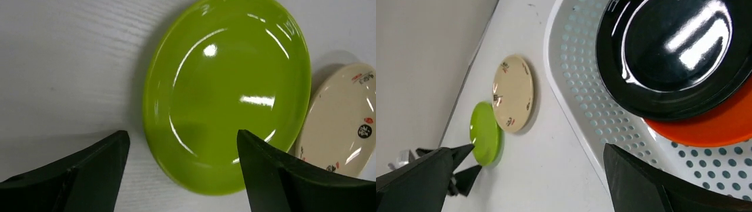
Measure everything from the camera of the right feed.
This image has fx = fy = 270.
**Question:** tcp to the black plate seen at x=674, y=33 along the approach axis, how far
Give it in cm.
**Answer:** approximately 12.5 cm

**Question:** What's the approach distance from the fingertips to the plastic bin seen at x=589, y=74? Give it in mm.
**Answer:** approximately 171 mm

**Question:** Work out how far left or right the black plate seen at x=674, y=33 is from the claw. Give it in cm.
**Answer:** right: 12.8 cm

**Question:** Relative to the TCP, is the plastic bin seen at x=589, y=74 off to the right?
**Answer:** yes

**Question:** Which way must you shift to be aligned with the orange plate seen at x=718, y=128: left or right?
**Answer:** right

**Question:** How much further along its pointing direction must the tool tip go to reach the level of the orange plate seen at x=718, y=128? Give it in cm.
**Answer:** approximately 4.6 cm

